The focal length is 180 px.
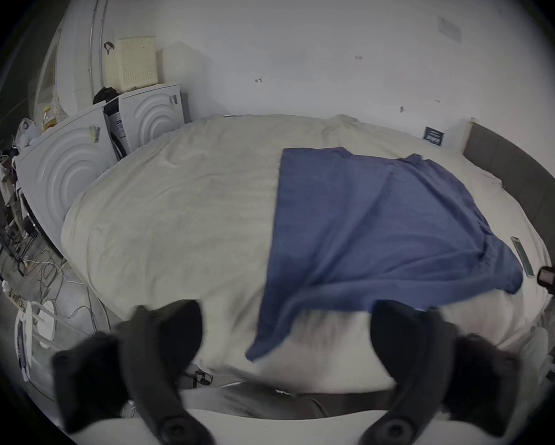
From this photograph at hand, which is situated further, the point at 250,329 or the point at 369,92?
the point at 369,92

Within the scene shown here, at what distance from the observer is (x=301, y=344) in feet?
0.527

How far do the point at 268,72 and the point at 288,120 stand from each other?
470 millimetres

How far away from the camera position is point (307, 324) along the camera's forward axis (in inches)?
6.90

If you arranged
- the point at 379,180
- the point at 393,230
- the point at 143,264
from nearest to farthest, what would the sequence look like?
the point at 143,264, the point at 393,230, the point at 379,180

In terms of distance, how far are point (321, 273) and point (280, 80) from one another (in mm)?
1211

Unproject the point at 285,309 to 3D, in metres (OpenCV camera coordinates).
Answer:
(0.008, 0.097, 0.180)

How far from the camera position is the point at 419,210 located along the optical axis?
30.4 cm

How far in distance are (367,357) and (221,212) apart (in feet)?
0.989

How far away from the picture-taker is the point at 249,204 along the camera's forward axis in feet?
1.020

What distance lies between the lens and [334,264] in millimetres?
222

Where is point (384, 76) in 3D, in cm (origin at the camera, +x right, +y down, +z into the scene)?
(66.1, -91.1, 70.7)

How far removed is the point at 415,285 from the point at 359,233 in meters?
0.120

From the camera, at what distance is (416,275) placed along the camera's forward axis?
0.192 meters

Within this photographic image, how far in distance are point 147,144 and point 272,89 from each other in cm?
84.8

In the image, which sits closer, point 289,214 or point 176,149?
point 289,214

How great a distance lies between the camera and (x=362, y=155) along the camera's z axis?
0.490 metres

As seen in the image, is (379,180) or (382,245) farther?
(379,180)

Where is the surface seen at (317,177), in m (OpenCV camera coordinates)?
(0.088, -0.100, 0.372)

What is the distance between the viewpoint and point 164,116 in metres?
0.901

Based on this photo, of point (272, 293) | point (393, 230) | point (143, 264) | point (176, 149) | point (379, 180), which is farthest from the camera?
point (176, 149)

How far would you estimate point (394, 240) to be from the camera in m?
0.244

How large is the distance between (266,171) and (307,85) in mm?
928
